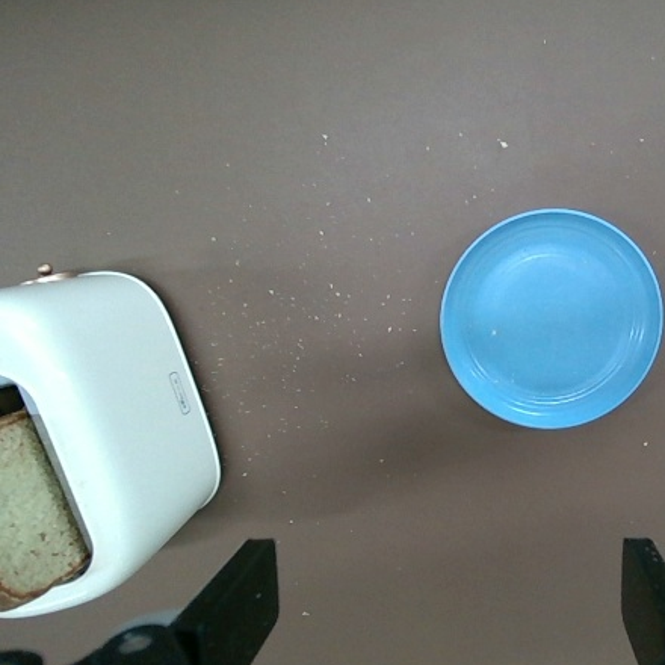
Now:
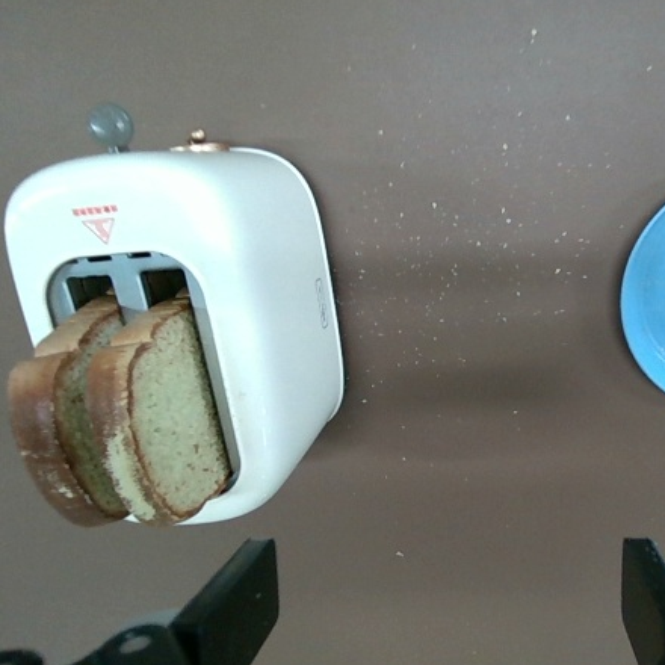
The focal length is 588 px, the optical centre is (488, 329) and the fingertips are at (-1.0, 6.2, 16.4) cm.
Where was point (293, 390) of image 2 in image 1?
[150, 473]
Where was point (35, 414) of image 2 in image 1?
out of view
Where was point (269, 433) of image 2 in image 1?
[122, 514]
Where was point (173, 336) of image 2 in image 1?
[8, 442]
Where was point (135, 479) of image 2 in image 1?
out of view
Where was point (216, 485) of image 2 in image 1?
[70, 567]
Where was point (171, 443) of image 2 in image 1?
[9, 534]
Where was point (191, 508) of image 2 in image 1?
[35, 589]
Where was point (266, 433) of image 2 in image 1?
[118, 514]
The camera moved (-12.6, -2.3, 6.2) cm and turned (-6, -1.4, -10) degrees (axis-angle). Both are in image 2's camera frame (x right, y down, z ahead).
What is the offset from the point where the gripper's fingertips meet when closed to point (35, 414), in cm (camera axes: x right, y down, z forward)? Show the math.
Same point in image 1: out of view, so can't triangulate
Depth by eye ~ 26.3 cm
Right of the camera ~ -20.5 cm
Down from the camera ~ 3.9 cm
Offset = (right, down, depth) - fingertips = (-20.5, 3.9, 26.3) - (-1.0, 6.2, 16.4) = (-19.5, -2.3, 9.9) cm
Between the fingers? no
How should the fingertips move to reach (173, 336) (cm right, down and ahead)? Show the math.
Same point in image 1: (8, 442)
Lens distortion: small
Corrected for the turn = (8, 442) rotated by (6, 1.4, 10) degrees = (28, 297)
Disparity in x = 28 - 173 = -145 px
Pixels from centre = 28 - 488 = -460 px
Depth = (focal length * move right - pixels from centre * move ahead) / disparity = (588 * (-12.6) - (-460) * 6.2) / (-145) = (-7408.8 - (-2852)) / (-145) = -4556.8 / (-145) = 31.4 cm
Right of the camera ~ -17.0 cm
Down from the camera ~ 0.4 cm
Offset = (right, down, depth) - fingertips = (-17.0, 0.4, 31.4) - (-1.0, 6.2, 16.4) = (-16.0, -5.8, 15.0) cm
Between the fingers? no
